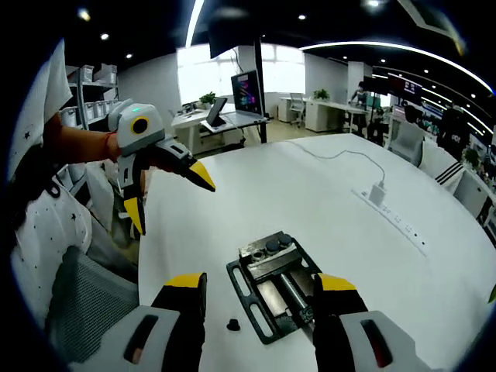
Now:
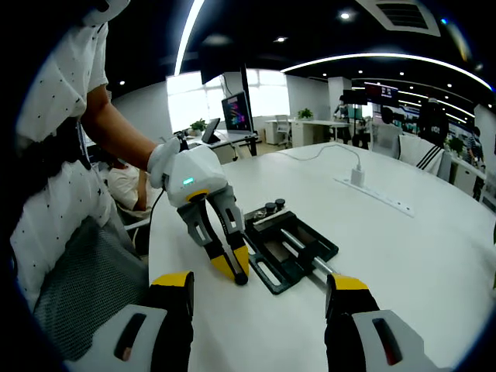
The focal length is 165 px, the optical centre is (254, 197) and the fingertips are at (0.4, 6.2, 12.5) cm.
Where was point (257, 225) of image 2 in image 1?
[254, 267]
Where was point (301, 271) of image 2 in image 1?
[294, 327]
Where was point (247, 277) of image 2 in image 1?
[239, 324]
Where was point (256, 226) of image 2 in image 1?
[252, 270]
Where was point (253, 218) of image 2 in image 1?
[251, 257]
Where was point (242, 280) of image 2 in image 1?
[234, 328]
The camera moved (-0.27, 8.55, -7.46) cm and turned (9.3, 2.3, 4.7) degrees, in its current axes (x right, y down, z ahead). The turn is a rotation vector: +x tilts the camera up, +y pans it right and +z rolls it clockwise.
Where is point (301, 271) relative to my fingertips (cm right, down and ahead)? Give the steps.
Match in image 1: (294, 327)
Lens distortion: too large to triangulate
Estimated depth ≈ 20.6 cm
Right of the camera ≈ 6.5 cm
Down from the camera ≈ 10.4 cm
Offset = (right, down, depth) − fingertips = (6.5, 10.4, 20.6) − (0.4, 6.2, 12.5) = (6.1, 4.2, 8.1) cm
Between the fingers? no
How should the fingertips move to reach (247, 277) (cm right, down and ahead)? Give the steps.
Match in image 1: (239, 324)
Lens distortion: too large to triangulate
Estimated depth ≈ 22.0 cm
Right of the camera ≈ -1.1 cm
Down from the camera ≈ 11.6 cm
Offset = (right, down, depth) − fingertips = (-1.1, 11.6, 22.0) − (0.4, 6.2, 12.5) = (-1.5, 5.4, 9.5) cm
Between the fingers? no
